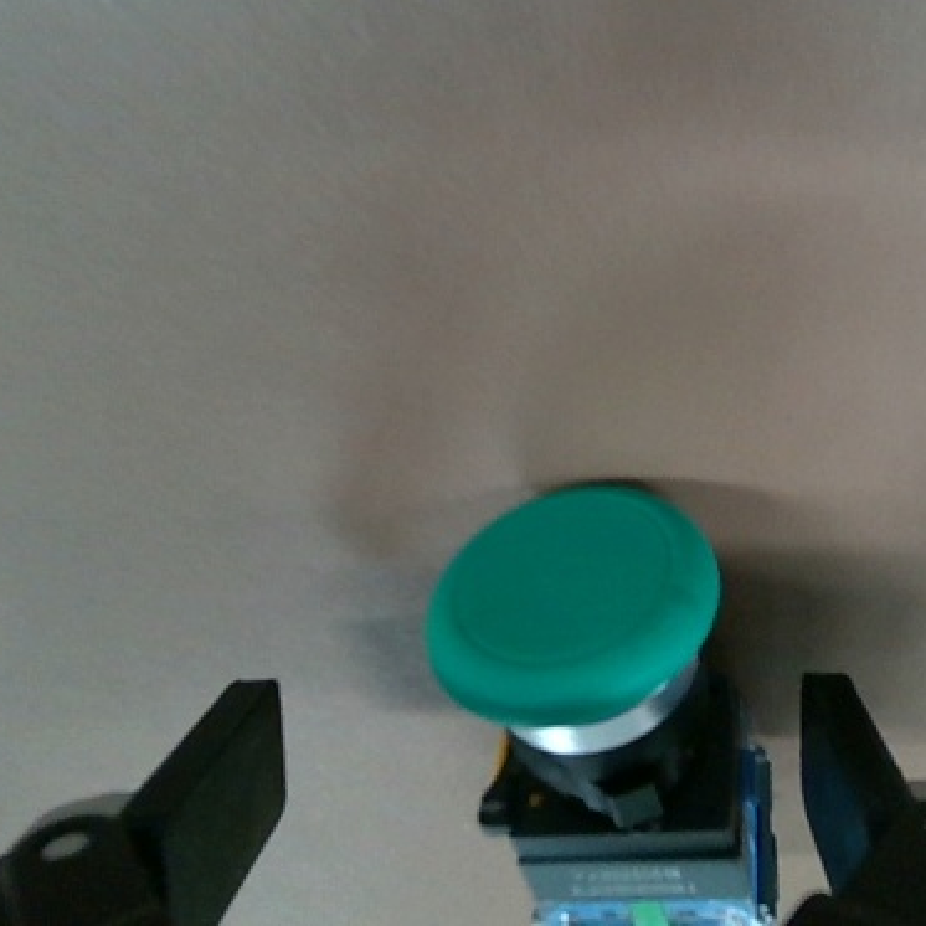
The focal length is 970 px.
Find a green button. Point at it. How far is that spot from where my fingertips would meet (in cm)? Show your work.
Where the fingertips would meet: pixel (545, 704), depth: about 16.4 cm
Green button: pixel (579, 602), depth: about 11.9 cm
Forward = object depth - fingertip depth = 11.9 - 16.4 = -4.5 cm
Right of the fingertips: about 0.7 cm
Down from the fingertips: about -3.0 cm
Total distance = sqrt(forward^2 + right^2 + down^2) = sqrt((-4.5)^2 + 0.7^2 + (-3.0)^2) = 5.5 cm
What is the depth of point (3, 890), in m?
0.10
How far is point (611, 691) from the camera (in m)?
0.11
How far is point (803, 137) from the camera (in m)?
0.11
